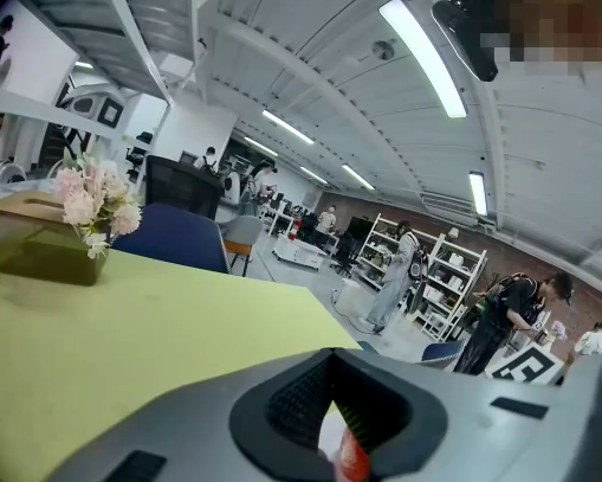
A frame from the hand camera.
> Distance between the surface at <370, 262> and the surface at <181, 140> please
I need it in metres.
approximately 6.02 metres
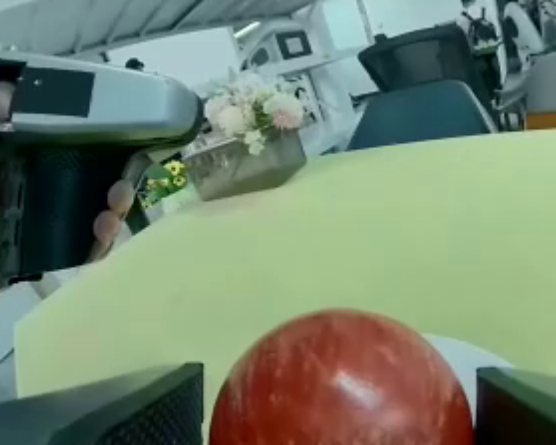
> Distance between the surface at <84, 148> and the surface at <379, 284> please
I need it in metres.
approximately 0.20 metres
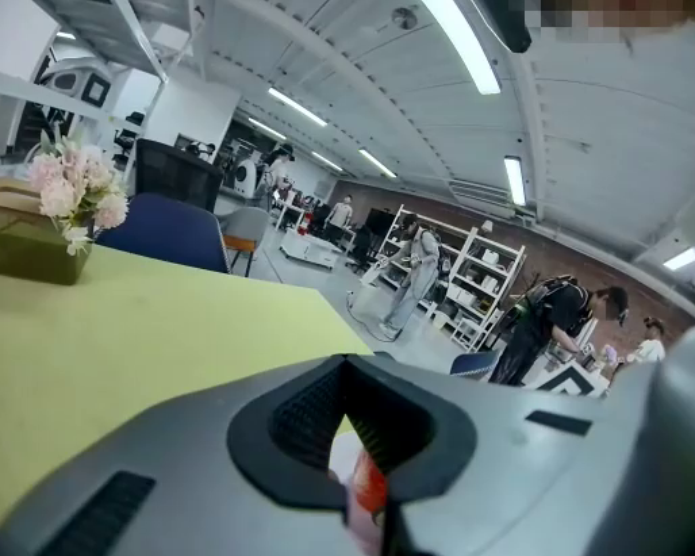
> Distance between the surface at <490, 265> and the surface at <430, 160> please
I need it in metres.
approximately 2.27 metres
